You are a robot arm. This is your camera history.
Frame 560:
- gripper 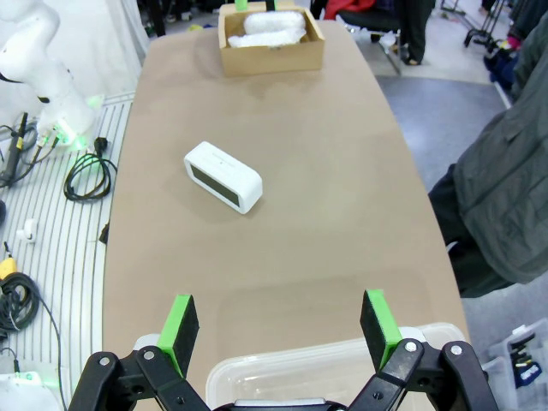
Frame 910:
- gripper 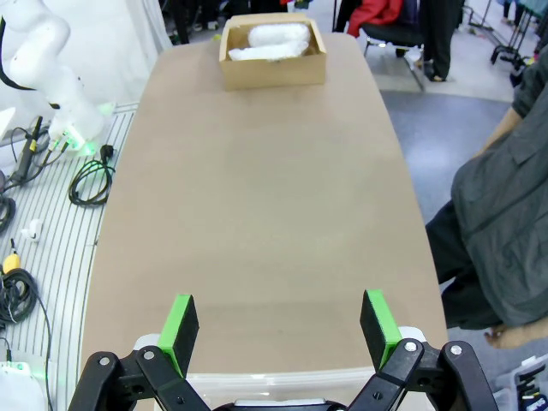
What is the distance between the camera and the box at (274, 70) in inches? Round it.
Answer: approx. 26 inches
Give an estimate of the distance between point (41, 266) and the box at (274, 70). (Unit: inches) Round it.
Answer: approx. 30 inches
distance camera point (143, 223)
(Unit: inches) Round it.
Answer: approx. 21 inches
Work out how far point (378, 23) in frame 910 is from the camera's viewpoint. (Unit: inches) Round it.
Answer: approx. 70 inches
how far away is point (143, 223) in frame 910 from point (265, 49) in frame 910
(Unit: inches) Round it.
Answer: approx. 19 inches
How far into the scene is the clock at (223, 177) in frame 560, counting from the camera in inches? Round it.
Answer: approx. 19 inches
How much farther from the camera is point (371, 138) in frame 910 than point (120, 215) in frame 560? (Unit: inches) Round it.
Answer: 3 inches
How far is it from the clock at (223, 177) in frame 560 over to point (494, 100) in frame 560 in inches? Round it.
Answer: approx. 105 inches
